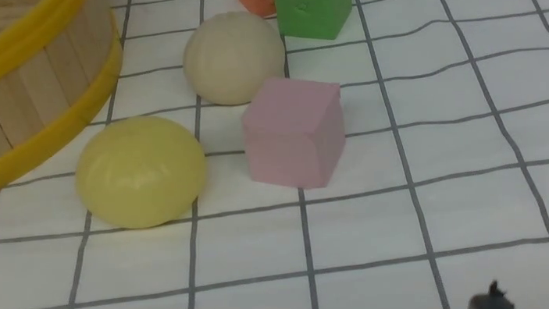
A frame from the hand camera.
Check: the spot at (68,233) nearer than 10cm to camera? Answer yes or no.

no

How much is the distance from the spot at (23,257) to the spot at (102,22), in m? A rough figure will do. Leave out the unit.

0.14

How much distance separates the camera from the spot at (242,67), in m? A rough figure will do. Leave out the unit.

0.34

